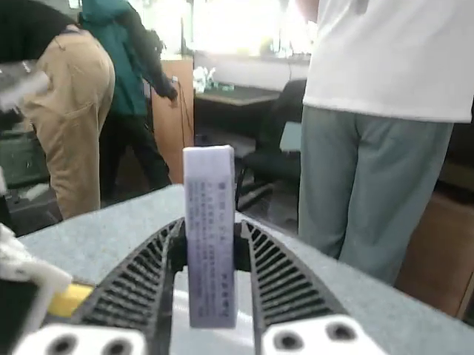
What gripper opening do I need for the block at pixel 210,274, in cm?
approx. 1.7 centimetres

What is the longest dimension of the block at pixel 210,274, in cm?
approx. 6.6 centimetres

